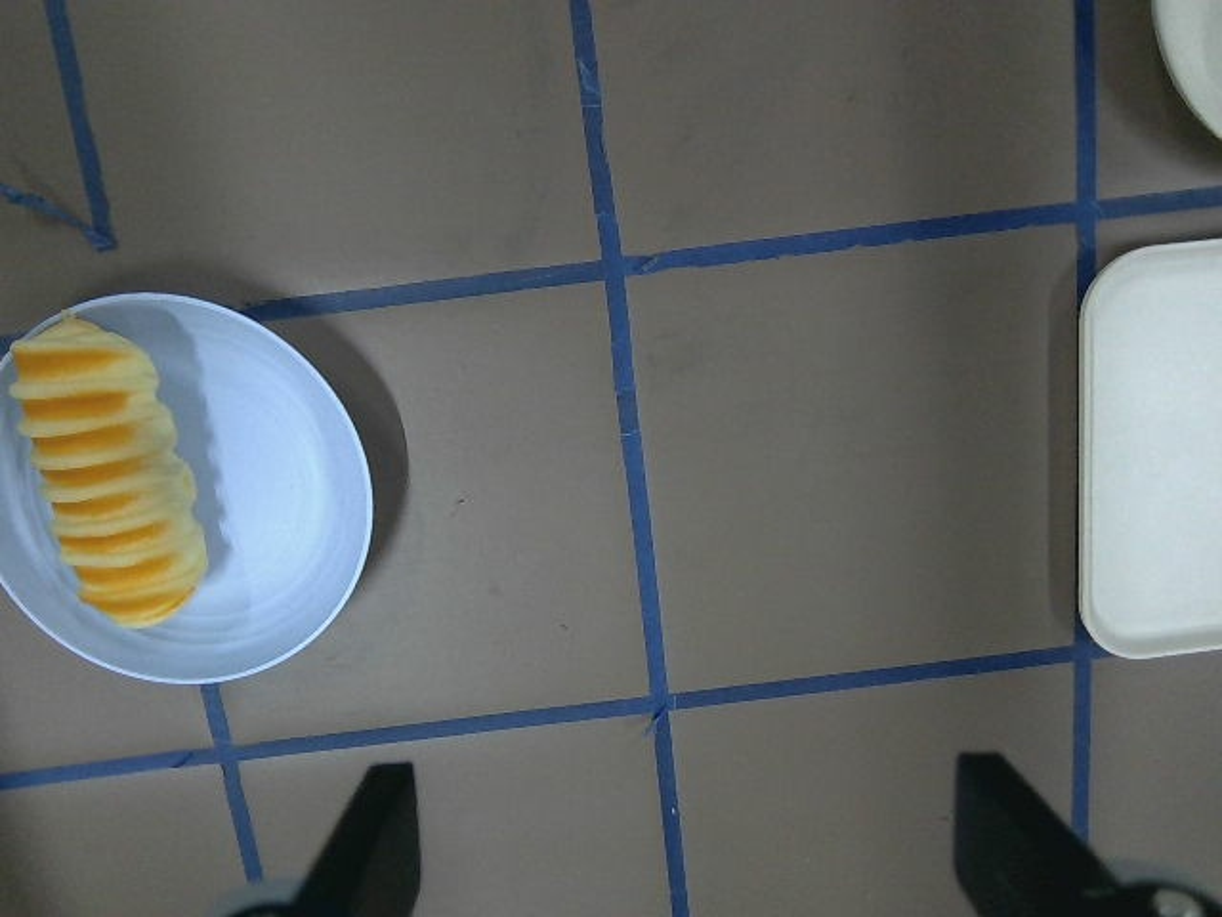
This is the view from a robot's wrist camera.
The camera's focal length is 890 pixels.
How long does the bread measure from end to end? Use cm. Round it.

Looks like 15 cm.

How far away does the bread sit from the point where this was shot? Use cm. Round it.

41 cm or so.

